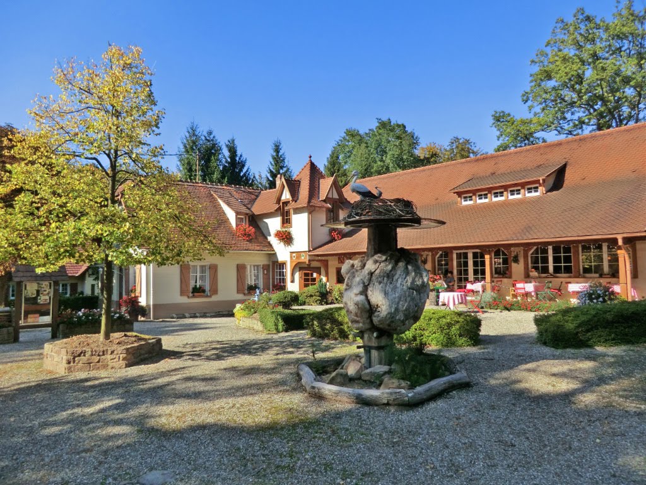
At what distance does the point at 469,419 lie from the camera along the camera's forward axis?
497 cm

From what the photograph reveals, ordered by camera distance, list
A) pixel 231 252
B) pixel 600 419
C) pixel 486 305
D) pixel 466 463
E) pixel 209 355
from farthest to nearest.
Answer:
pixel 231 252, pixel 486 305, pixel 209 355, pixel 600 419, pixel 466 463

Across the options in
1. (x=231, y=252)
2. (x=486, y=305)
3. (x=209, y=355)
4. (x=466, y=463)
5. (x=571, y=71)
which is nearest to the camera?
(x=466, y=463)

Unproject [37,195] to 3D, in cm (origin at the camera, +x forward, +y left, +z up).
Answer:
(880, 597, 98)

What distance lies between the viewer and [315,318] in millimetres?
11383

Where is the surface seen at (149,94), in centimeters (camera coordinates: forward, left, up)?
(896, 370, 315)

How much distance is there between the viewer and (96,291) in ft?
76.0

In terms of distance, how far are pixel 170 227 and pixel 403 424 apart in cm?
632

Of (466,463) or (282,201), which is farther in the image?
(282,201)

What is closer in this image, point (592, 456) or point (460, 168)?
point (592, 456)

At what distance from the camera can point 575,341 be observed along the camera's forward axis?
8.42m

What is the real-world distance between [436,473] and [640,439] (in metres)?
2.26

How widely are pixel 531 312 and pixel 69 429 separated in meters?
13.5

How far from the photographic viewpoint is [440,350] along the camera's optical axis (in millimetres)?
8719

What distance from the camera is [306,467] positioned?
395 centimetres

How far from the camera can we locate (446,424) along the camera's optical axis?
4844mm

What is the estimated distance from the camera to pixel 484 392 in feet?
19.3

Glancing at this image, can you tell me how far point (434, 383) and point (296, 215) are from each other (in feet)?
54.0

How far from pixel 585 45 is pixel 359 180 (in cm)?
1700

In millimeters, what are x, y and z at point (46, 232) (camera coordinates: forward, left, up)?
(7684, 5045, 178)

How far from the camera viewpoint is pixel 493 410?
520 cm

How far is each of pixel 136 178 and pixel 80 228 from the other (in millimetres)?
2052

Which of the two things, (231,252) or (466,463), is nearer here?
(466,463)
